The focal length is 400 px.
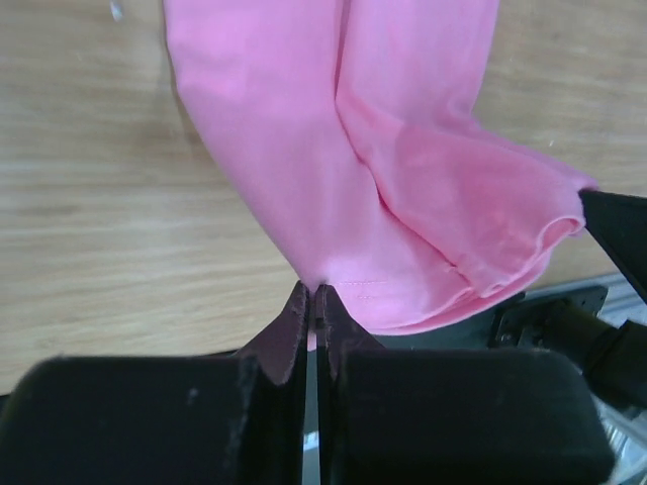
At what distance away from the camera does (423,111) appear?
10.83 inches

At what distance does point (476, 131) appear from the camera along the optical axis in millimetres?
284

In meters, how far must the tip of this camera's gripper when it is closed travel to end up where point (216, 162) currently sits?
0.117

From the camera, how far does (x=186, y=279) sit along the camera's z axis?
25.6 centimetres

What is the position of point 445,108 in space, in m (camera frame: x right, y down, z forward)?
(0.086, -0.097, 0.283)

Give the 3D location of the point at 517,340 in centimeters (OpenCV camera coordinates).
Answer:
(21.8, 10.8, 44.6)

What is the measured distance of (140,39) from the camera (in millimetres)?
198

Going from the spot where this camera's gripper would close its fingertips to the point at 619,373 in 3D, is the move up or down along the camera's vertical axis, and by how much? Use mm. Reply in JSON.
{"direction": "down", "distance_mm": 102}

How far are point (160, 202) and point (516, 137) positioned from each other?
29.3cm

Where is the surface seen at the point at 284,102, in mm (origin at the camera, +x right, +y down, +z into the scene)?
(-24, -84, 234)

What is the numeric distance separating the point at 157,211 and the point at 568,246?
0.429m

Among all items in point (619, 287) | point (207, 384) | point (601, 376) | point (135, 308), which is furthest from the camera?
point (619, 287)

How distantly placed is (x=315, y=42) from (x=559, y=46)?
224 mm

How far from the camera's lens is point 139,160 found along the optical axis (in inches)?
8.59

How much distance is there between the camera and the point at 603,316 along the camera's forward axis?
0.541m

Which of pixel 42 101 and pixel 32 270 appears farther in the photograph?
pixel 32 270

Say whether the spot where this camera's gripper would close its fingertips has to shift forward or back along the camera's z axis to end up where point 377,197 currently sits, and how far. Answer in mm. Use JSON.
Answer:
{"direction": "forward", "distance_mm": 105}

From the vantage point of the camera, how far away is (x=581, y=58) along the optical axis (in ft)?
1.117

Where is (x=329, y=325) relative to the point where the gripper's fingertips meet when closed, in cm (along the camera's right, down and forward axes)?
(0.5, 0.3, -4.7)

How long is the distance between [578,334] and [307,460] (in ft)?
1.017

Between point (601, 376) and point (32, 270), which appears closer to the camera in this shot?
point (32, 270)

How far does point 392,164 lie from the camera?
25.7 centimetres

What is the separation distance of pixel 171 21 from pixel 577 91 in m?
0.344

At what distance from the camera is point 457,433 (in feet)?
0.100

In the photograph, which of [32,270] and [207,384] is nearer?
[207,384]

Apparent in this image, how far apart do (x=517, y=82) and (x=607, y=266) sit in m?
0.314

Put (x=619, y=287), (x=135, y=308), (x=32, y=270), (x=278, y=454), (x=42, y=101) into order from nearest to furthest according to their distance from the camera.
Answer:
(x=278, y=454) → (x=42, y=101) → (x=32, y=270) → (x=135, y=308) → (x=619, y=287)
